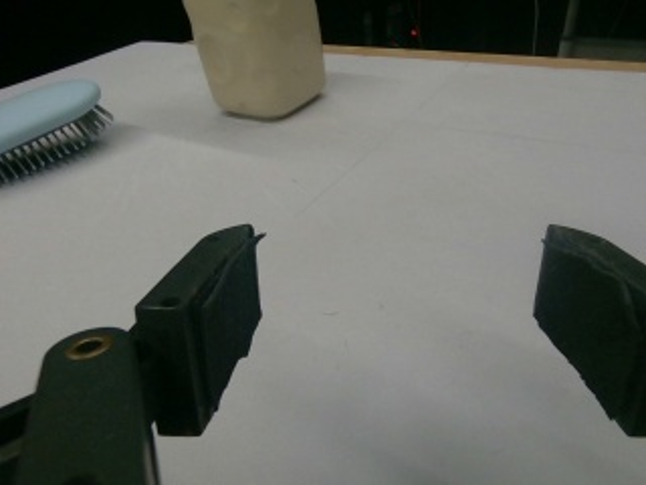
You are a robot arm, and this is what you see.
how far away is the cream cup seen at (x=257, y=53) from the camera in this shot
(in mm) 323 millimeters
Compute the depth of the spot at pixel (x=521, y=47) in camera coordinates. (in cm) 146.7 centimeters
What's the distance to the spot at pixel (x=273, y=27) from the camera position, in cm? 31.7 centimeters
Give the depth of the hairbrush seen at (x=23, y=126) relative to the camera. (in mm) 328 millimeters
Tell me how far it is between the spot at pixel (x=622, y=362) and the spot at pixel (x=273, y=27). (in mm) 315 millimeters
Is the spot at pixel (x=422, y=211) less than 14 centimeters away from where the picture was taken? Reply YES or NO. NO
